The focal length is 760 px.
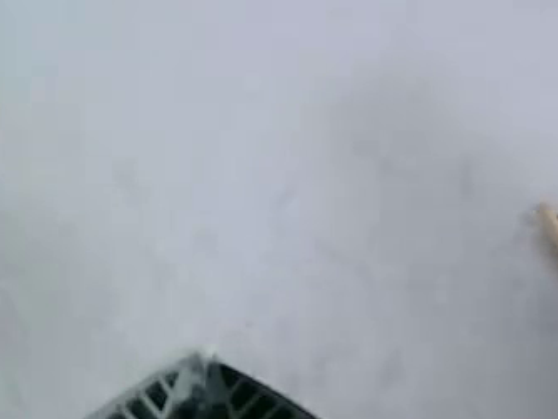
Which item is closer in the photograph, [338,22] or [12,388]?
[12,388]

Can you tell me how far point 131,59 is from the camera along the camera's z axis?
0.22 metres

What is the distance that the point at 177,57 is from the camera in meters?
0.22

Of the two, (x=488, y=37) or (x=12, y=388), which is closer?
(x=12, y=388)

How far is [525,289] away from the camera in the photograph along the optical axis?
208mm

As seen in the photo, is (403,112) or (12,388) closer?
(12,388)

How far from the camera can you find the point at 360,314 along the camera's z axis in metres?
0.20

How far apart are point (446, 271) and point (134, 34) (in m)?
0.11

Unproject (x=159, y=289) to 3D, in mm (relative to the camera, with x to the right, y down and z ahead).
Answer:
(-31, 21, 198)

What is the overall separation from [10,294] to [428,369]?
11.0 centimetres

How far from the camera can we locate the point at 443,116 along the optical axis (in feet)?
0.73

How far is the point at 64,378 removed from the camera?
0.618 ft

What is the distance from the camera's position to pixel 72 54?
216mm

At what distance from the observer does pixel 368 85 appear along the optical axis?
22.2cm

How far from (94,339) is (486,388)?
0.10 m

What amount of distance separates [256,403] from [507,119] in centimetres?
13.5

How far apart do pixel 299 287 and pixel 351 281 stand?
0.046 feet

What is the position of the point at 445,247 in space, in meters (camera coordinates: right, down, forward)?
(0.045, 0.010, 0.209)

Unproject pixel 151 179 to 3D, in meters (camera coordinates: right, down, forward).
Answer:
(-0.035, -0.008, 0.207)

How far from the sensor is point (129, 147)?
20.9 cm

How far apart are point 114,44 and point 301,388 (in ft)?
0.36
